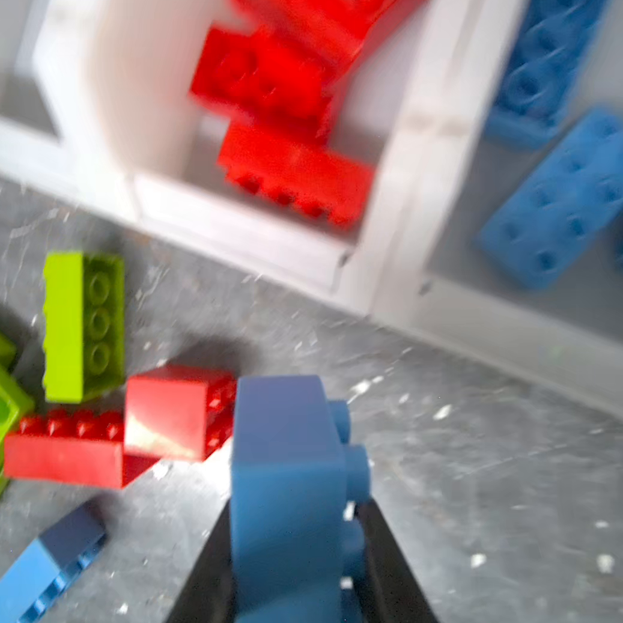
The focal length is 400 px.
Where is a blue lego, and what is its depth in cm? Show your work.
Position in the image: (56, 557)
Edges: (14, 562), (55, 599)
Size in pixels = sqrt((55 - 14)^2 + (599 - 562)^2) = 55 px
Physical size ≈ 2.6 cm
Distance from the camera = focal length * physical size / size in pixels = 400 * 2.6 / 55 = 18.9 cm
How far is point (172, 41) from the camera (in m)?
0.165
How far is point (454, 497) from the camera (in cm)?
18.2
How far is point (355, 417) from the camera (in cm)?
19.1
